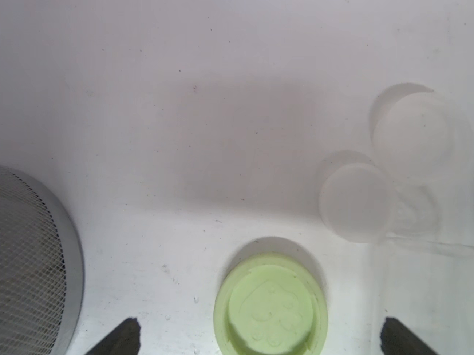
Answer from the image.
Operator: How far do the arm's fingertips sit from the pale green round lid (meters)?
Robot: Something like 0.089 metres.
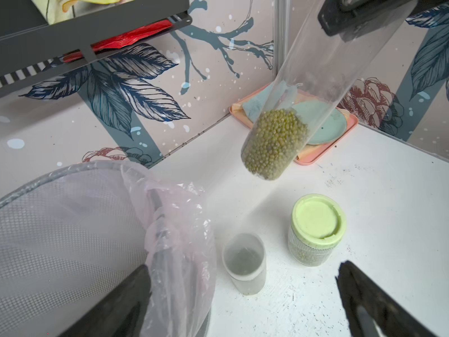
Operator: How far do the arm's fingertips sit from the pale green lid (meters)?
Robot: Something like 0.237 metres.
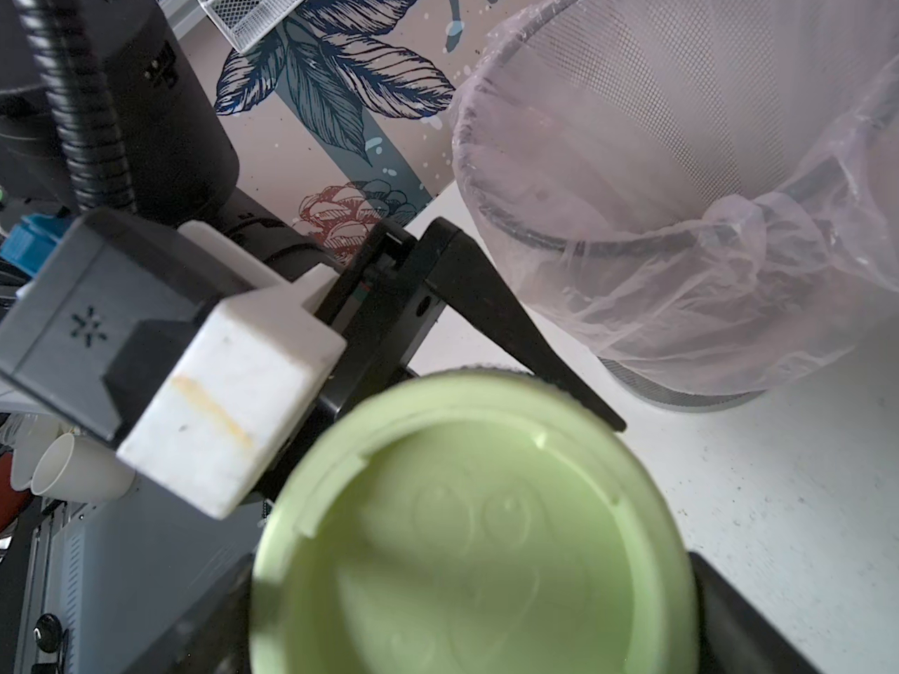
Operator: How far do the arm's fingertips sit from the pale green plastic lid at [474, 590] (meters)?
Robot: Something like 0.003 metres.
